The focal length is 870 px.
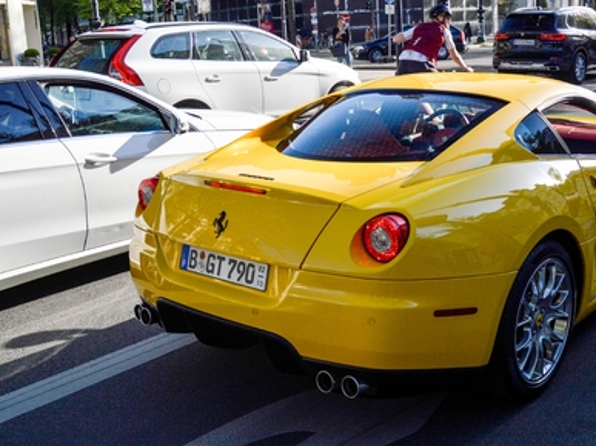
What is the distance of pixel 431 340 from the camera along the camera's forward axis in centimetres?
328

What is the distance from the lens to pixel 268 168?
12.8 feet

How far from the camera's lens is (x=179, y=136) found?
6.35 m

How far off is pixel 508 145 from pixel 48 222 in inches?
116

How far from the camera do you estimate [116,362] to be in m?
4.46

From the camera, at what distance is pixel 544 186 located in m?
3.79

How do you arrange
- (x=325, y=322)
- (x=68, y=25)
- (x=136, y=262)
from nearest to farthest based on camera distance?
(x=325, y=322)
(x=136, y=262)
(x=68, y=25)

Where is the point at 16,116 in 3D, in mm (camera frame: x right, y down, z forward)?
(-1729, -659, 5460)

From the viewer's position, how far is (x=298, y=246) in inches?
133

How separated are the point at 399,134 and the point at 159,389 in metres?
1.64

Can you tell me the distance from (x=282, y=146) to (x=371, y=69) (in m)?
28.0

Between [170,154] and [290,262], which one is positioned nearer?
[290,262]

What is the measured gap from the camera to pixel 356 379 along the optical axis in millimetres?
3260

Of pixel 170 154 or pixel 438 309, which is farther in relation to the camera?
pixel 170 154

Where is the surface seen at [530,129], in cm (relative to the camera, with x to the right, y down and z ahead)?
(110, -44, 403)

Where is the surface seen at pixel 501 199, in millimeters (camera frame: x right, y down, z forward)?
(841, -99, 3548)

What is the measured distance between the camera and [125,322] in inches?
199

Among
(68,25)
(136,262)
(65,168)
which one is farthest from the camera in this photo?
(68,25)

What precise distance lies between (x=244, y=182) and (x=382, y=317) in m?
0.91

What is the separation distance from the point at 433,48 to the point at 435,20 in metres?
0.34

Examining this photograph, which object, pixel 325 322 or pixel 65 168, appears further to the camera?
pixel 65 168

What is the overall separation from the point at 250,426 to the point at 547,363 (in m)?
1.35

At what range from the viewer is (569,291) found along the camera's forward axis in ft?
12.9
